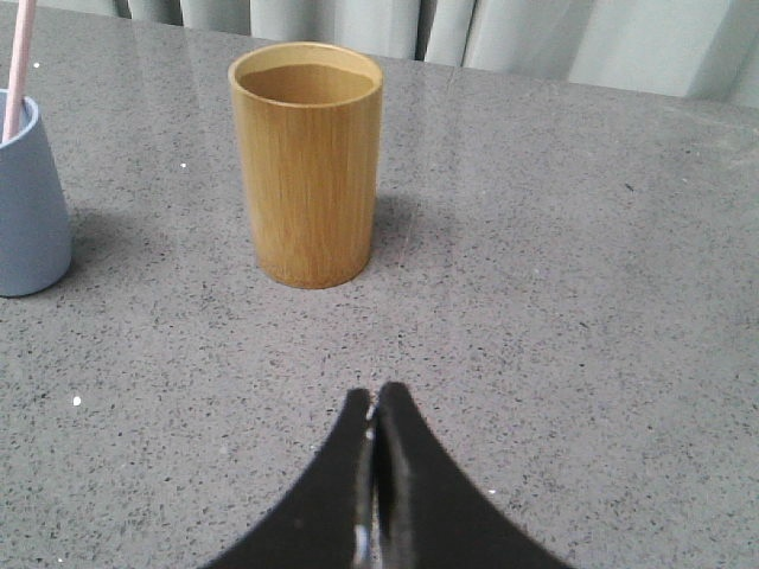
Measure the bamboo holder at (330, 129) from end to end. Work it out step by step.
Real size: about 14.6 cm
Edge pixels: (305, 43), (305, 287)
Size in pixels = 287 - 43 = 244 px
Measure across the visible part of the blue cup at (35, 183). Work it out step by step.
Real size: about 11.1 cm
Edge pixels: (35, 103), (35, 292)
Size in pixels = 292 - 103 = 189 px
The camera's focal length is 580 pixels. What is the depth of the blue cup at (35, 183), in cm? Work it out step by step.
Depth = focal length * real size / size in pixels = 580 * 11.1 / 189 = 34.1 cm
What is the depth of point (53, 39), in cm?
63.1
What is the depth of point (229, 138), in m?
0.507
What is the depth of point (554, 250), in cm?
42.1
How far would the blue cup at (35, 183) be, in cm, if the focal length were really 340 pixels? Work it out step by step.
Depth = focal length * real size / size in pixels = 340 * 11.1 / 189 = 20.0 cm
